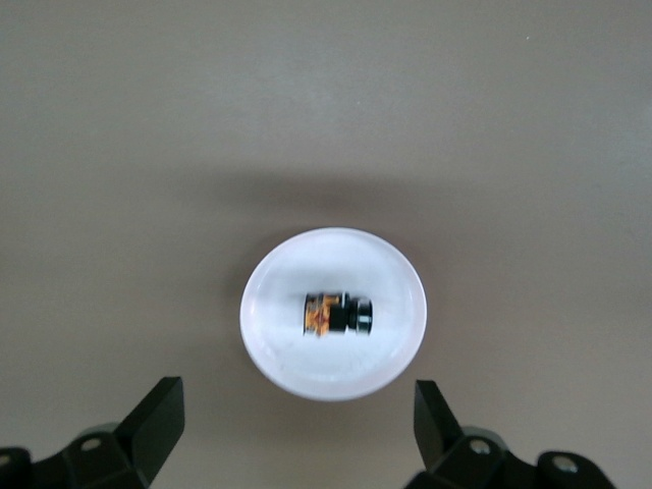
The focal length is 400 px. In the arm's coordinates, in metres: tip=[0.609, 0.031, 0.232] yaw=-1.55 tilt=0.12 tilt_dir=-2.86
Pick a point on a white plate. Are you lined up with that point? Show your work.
White plate: pixel (336, 366)
Spot straight below the gripper: (307, 252)
Gap right in the image ≈ 0.028 m
Gap up in the image ≈ -0.128 m
Image right, in the arm's axes = (cos(yaw), sin(yaw)) = (cos(-1.55), sin(-1.55)) = (0.021, -1.000)
Image up, in the arm's axes = (-sin(yaw), cos(yaw)) = (1.000, 0.021)
Move = gap right × image right + gap up × image up = 0.028 × (0.021, -1.000) + (-0.128) × (1.000, 0.021) = (-0.127, -0.031) m
New position = tip + move = (0.609, 0.031) + (-0.127, -0.031) = (0.482, 0.000) m
Length of the move = √((-0.127)² + (-0.031)²) = 0.131 m
Lined up (within 0.02 m)? 0.131 ≥ 0.02, so no
